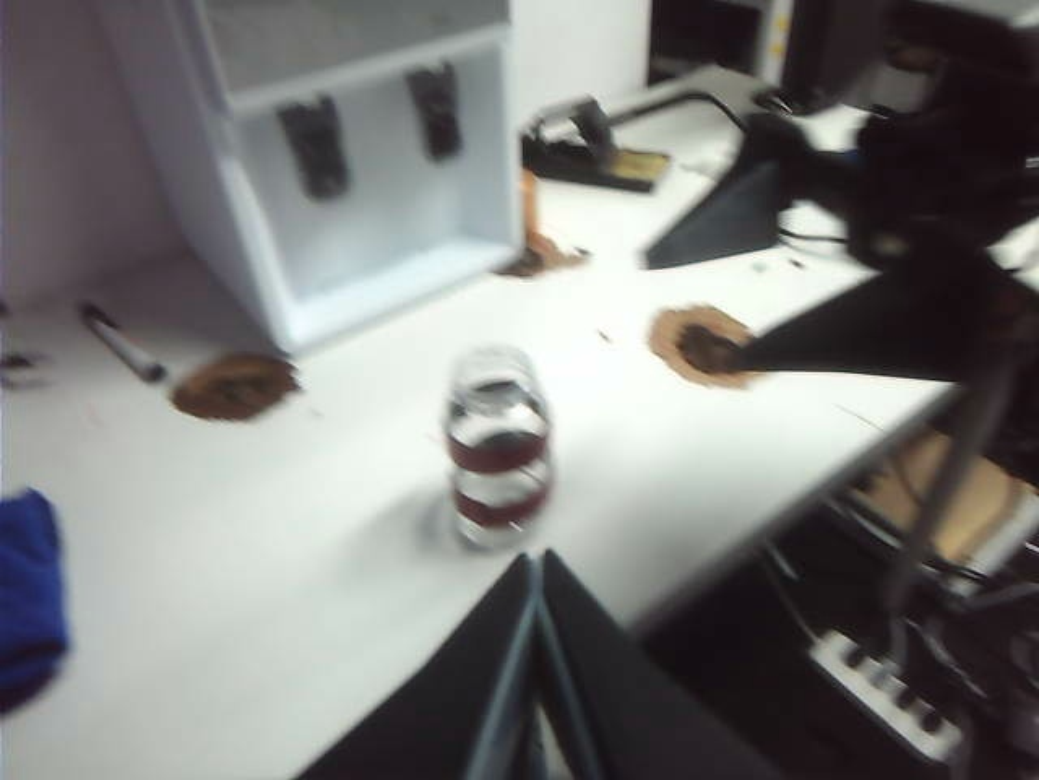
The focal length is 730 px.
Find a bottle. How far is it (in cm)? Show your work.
Location: (495, 426)
Opposite edges: (449, 448), (548, 444)
Span in pixels = √((548 − 449)² + (448 − 444)²) = 99 px
Real span ≈ 5.7 cm
Depth = focal length × real span ÷ span in pixels = 730 × 5.7 ÷ 99 = 42.0 cm
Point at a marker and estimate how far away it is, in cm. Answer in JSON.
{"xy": [138, 361], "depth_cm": 63.6}
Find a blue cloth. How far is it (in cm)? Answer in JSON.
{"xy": [34, 637], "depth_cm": 40.4}
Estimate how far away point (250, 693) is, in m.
0.414
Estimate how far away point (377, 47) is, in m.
0.520
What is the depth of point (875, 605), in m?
1.223
